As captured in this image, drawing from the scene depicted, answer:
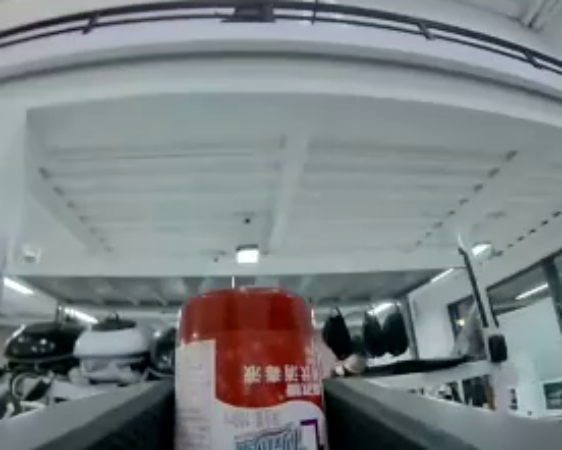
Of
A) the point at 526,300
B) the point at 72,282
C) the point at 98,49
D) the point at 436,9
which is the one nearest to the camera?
the point at 72,282

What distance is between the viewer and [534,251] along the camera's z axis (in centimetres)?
357.5

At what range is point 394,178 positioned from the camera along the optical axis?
7.887 ft

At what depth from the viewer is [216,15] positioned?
1.943 metres

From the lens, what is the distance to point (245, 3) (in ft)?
6.571

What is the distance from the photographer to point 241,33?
1350 millimetres

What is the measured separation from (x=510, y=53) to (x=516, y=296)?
11.245ft

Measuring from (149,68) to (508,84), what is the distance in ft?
6.764

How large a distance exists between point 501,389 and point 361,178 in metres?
1.741

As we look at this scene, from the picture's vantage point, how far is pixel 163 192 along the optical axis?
2305 mm

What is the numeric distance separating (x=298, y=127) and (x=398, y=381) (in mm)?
1233

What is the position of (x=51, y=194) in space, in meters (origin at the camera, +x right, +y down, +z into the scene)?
(-1.821, -0.259, 2.071)

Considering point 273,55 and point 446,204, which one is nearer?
point 273,55

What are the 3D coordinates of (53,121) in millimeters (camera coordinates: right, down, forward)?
(-1118, -533, 1258)

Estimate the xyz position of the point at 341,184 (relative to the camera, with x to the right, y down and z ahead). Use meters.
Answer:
(0.476, -0.322, 2.420)

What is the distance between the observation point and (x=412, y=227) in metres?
3.183

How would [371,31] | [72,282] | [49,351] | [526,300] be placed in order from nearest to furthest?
[49,351] → [72,282] → [371,31] → [526,300]

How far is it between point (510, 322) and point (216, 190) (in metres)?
4.553

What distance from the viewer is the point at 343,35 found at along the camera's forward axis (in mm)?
1428

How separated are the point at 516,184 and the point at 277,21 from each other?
2.454 m

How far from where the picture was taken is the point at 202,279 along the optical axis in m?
1.060

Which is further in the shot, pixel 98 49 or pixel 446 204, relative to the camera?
pixel 446 204

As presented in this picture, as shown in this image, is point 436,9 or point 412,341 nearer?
point 412,341
